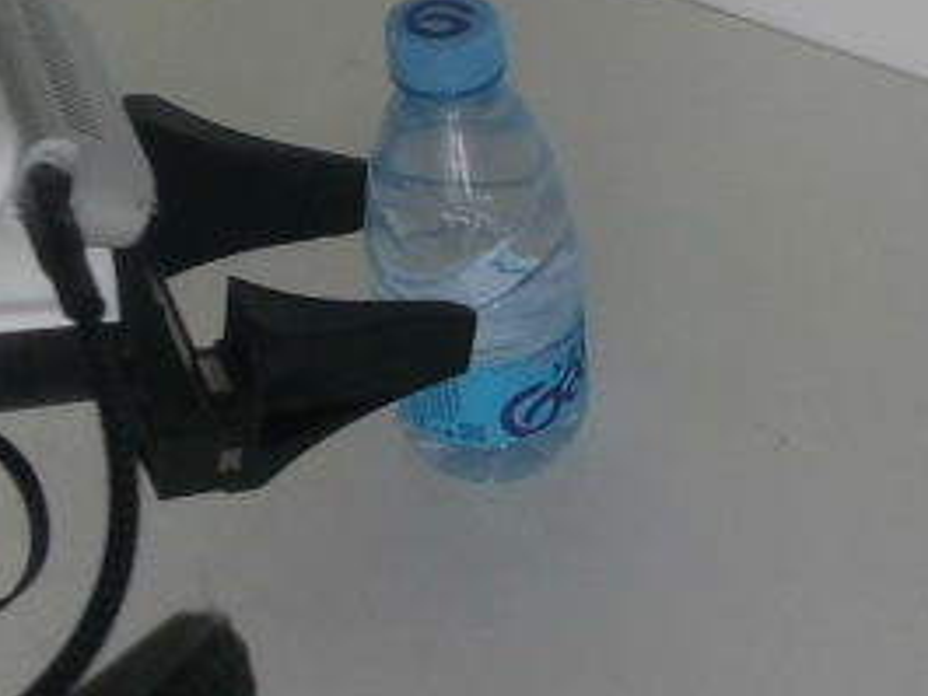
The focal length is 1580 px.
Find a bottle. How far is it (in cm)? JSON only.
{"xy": [481, 246], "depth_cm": 45.8}
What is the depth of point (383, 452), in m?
0.54
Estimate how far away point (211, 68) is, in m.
0.69
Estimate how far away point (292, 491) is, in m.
0.53
